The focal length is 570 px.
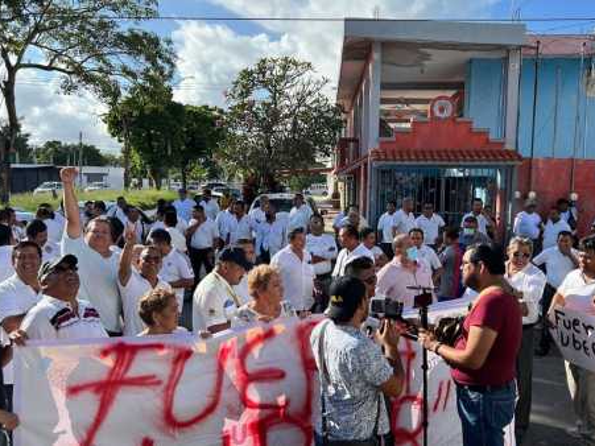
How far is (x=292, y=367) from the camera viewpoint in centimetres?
362

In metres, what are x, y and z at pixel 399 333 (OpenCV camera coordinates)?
(0.54, 0.58, 3.01)

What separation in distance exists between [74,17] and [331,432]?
17738 mm

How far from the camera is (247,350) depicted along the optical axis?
3.62m

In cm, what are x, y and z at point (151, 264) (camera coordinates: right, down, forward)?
(-119, 34, 464)

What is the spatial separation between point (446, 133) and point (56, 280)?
11842mm

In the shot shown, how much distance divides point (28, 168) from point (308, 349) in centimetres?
4987

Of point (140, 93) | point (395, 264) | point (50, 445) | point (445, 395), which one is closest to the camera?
point (50, 445)

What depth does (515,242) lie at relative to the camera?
16.1ft

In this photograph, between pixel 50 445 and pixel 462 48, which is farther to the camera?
pixel 462 48

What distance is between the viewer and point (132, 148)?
3990 centimetres

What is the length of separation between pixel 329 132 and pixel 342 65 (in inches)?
202

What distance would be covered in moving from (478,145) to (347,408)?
1200 centimetres

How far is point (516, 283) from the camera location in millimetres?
4805

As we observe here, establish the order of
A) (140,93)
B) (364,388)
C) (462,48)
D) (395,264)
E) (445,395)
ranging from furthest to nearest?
(140,93)
(462,48)
(395,264)
(445,395)
(364,388)

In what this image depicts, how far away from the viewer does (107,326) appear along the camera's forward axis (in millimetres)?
4437

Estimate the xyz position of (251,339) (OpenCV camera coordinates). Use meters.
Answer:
(-0.29, 0.74, 3.64)

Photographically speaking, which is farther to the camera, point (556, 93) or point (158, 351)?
point (556, 93)

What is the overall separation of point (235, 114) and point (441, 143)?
10.3 meters

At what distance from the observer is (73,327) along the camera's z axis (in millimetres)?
3476

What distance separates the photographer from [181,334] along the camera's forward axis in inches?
142

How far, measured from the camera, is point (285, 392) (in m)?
3.58
